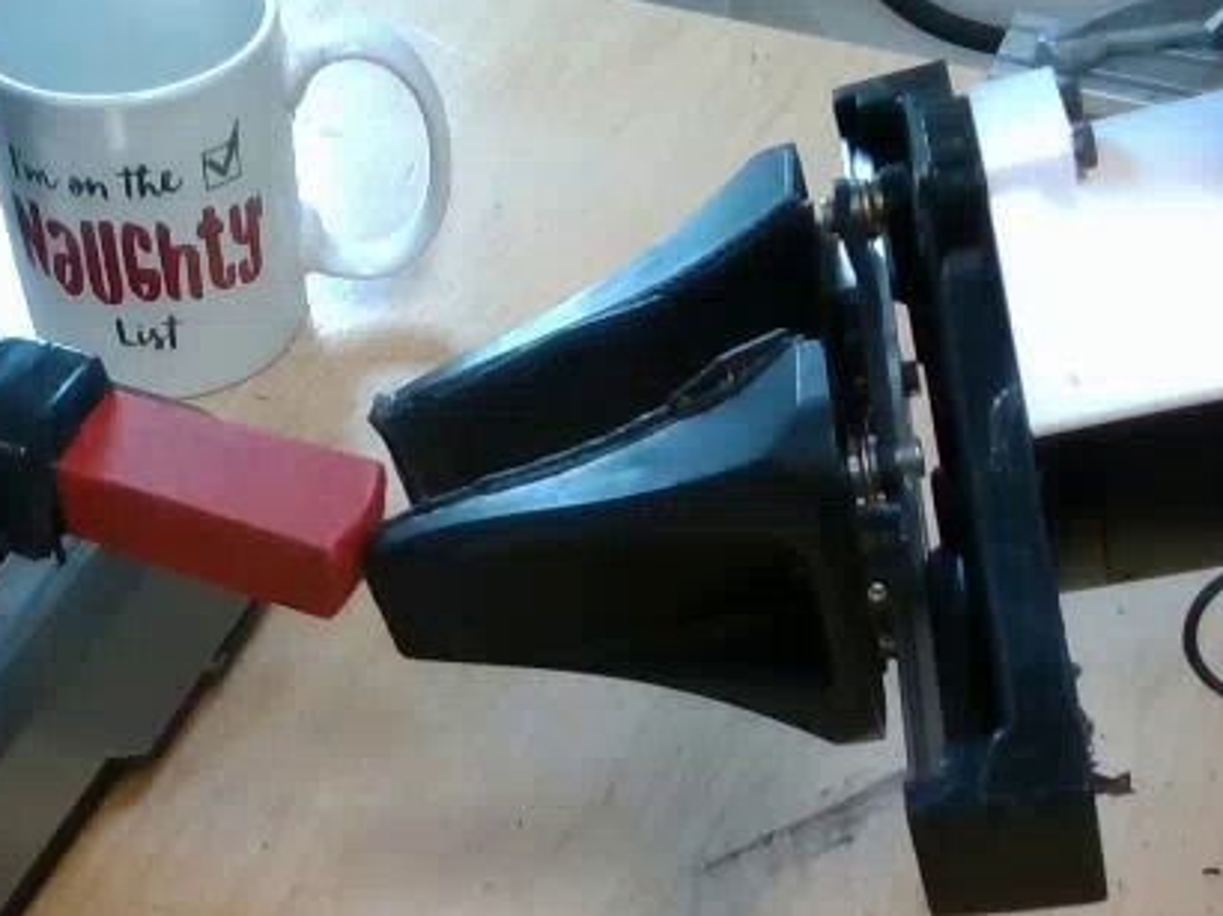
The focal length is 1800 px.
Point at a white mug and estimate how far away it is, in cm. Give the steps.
Position in the image: (114, 201)
Edges: (1, 204), (436, 90)
Apparent span = √((436 - 1)² + (204 - 90)²) = 450 px
Physical span ≈ 11.9 cm
Distance = focal length · physical span / apparent span = 1800 · 11.9 / 450 = 47.6 cm
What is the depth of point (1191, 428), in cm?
21.3
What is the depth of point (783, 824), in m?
0.41
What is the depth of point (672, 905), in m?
0.40
